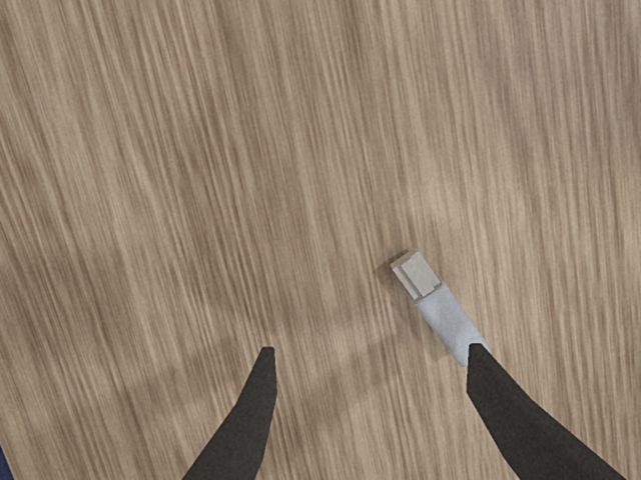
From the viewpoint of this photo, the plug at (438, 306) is 5.7 in away.
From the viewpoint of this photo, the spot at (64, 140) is 6.0 in away.
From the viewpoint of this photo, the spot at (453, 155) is 5.8 in away.
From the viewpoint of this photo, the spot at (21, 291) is 6.4 in away.
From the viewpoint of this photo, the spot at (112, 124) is 5.9 in away.
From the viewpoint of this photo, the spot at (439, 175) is 5.9 in away.
